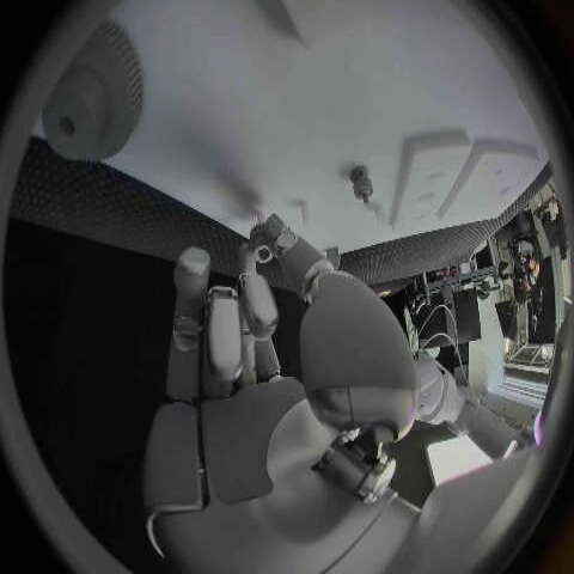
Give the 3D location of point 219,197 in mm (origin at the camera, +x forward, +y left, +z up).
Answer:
(114, 49, 56)

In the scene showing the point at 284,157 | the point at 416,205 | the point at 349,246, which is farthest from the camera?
the point at 349,246

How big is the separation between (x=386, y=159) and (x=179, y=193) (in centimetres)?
15.0

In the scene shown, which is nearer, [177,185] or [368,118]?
[368,118]

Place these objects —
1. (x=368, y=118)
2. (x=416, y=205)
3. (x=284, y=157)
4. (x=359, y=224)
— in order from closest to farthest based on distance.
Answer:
1. (x=368, y=118)
2. (x=284, y=157)
3. (x=416, y=205)
4. (x=359, y=224)

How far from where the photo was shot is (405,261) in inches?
13.34

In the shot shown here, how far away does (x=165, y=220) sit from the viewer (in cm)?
12.9

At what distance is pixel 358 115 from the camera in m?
0.060

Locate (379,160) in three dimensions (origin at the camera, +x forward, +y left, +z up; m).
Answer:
(0.086, -0.067, 0.069)

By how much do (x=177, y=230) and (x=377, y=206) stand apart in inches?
8.12

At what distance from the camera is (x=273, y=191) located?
11.7cm

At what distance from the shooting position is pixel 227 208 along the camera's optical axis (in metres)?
0.128

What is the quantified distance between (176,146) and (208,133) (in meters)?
0.021

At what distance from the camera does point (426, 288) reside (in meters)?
0.891

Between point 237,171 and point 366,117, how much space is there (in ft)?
0.269

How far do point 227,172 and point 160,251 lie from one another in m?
0.162

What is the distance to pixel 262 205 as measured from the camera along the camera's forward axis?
0.131m

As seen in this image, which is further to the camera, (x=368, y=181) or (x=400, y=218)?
(x=400, y=218)

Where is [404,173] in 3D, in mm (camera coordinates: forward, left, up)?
(89, -92, 68)

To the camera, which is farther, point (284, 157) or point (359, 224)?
point (359, 224)

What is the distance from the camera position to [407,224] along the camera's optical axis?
16.3 centimetres

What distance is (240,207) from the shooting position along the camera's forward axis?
5.12 inches

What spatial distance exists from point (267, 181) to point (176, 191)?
69 mm
